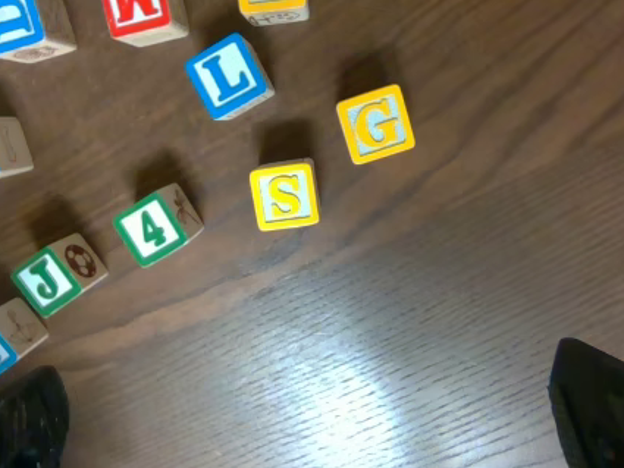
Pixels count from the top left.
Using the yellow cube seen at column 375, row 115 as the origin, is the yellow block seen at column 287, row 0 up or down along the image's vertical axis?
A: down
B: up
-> B: up
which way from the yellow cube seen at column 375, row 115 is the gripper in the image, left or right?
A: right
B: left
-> B: left
